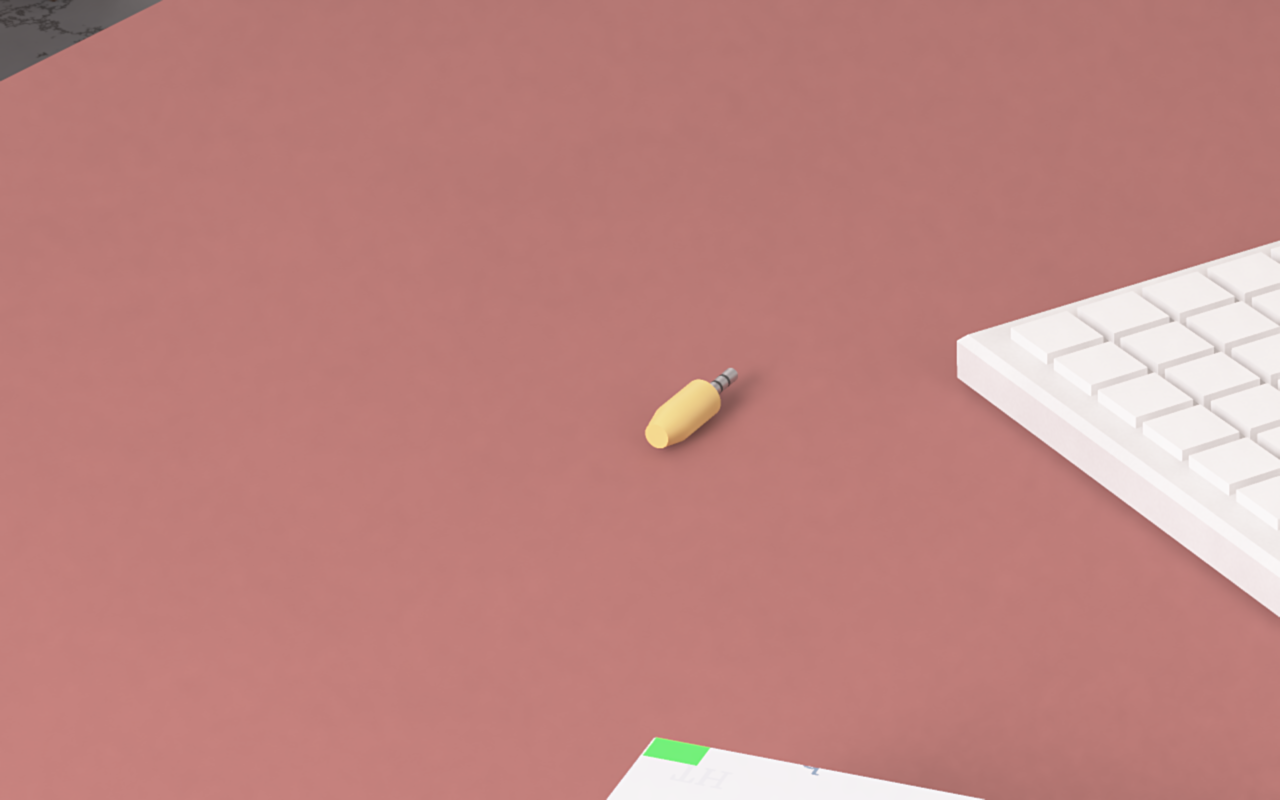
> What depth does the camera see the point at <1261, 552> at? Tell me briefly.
The depth of the point at <1261, 552> is 1111 mm.
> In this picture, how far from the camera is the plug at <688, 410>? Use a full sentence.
The distance from the camera to the plug at <688, 410> is 1192 mm.
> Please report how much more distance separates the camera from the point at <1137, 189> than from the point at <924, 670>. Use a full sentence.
The camera's distance to the point at <1137, 189> is greater than its distance to the point at <924, 670> by 207 mm.
